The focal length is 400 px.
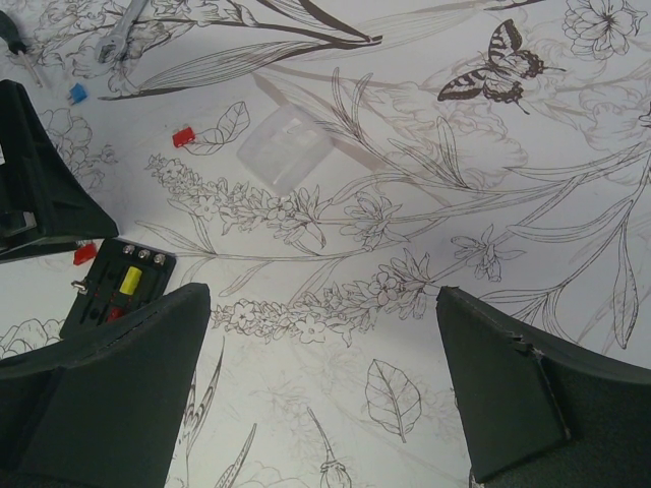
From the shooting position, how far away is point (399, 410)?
0.804ft

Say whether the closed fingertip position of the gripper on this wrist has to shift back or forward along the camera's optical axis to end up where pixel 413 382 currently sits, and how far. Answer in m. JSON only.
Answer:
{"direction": "forward", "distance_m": 0.099}

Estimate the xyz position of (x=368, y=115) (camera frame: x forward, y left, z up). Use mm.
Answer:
(316, -32, 104)

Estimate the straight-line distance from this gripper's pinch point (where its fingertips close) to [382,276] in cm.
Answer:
13.1

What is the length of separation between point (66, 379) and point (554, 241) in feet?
0.887

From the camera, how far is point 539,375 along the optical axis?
0.079 meters

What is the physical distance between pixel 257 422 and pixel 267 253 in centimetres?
11.6

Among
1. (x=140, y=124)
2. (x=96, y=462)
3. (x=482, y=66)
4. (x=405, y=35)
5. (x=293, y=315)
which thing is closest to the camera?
(x=96, y=462)

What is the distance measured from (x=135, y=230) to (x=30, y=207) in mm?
94

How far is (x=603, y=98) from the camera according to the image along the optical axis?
0.920 feet

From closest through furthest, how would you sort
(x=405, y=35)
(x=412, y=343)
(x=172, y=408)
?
1. (x=172, y=408)
2. (x=412, y=343)
3. (x=405, y=35)

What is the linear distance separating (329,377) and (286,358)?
3.2 centimetres

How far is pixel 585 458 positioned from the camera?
67 millimetres

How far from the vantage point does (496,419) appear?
0.098 meters

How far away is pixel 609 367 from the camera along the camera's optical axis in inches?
3.02

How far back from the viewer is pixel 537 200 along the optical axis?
26.7 centimetres

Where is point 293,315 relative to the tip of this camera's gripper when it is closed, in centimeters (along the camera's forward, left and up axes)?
(12.9, 1.9, -3.0)

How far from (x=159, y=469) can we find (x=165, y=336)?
0.117ft

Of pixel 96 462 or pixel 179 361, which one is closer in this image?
pixel 96 462

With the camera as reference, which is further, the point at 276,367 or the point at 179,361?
the point at 276,367

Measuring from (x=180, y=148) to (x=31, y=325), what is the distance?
18.8 cm

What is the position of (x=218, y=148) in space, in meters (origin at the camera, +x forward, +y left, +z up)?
(0.336, 0.093, 0.082)

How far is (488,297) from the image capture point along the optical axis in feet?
0.836

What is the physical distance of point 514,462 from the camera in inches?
3.51

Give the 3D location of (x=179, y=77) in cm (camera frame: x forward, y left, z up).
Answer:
(37.2, 14.0, 15.8)

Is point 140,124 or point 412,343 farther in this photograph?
point 140,124

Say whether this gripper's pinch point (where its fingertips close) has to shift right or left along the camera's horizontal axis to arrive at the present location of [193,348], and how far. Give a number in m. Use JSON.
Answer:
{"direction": "left", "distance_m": 0.039}
